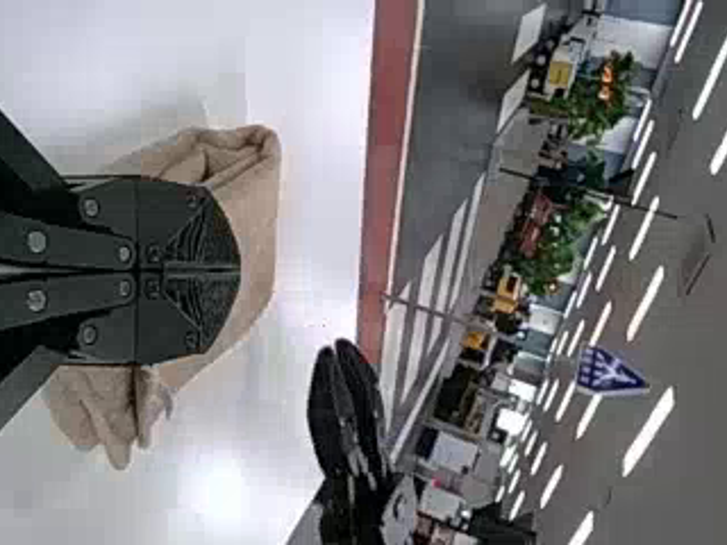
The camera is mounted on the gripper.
1. When you look at this picture and think about how far things are from the camera, which would you say is nearer, the spot at pixel (480,69) or the towel @ (257,216)?
towel @ (257,216)
2. Who is nearer to the camera, the spot at pixel (298,260) or the spot at pixel (441,182)?
spot at pixel (298,260)
3. Which of these two is further from the camera: the spot at pixel (678,505), the spot at pixel (462,257)?
spot at pixel (462,257)
4. What distance separates the spot at pixel (462,257) from the towel @ (257,216) (m)? Number only.
6.13
5. Which has more distance from the camera: the spot at pixel (541,312) or the spot at pixel (691,191)?
spot at pixel (541,312)
6. Please give distance of the spot at pixel (298,260) from the spot at pixel (678,505). [m] Number only.
4.65
7. Estimate how far the spot at pixel (441,182) lies from the spot at pixel (691,191) in the physical scene. [m] Number only.
3.67
8. how far between the spot at pixel (541,312) and the spot at pixel (480,69)
[m] Number only.
6.79
